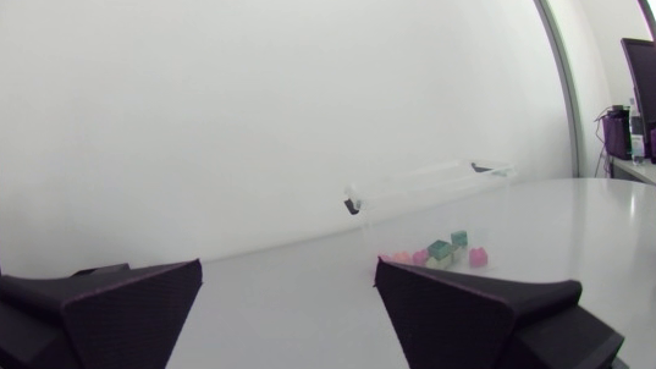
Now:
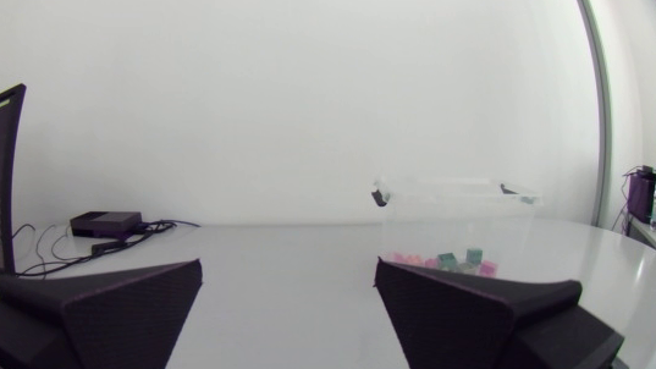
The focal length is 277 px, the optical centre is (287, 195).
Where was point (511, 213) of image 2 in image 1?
[488, 188]
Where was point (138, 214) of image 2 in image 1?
[126, 265]
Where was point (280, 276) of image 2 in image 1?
[276, 299]
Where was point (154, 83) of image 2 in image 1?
[118, 132]
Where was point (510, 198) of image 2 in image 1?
[483, 176]
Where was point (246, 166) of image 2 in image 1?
[222, 197]
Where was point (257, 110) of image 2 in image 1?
[222, 140]
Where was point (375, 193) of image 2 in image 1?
[347, 202]
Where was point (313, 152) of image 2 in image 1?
[284, 170]
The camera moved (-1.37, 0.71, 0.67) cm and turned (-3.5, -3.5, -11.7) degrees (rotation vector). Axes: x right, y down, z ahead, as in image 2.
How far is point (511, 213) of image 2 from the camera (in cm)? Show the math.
Match in image 1: (488, 188)
Lens distortion: too large to triangulate
Depth ≈ 31.1 cm
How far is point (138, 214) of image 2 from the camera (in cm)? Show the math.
Match in image 1: (126, 265)
Lens distortion: too large to triangulate
Depth ≈ 77.4 cm
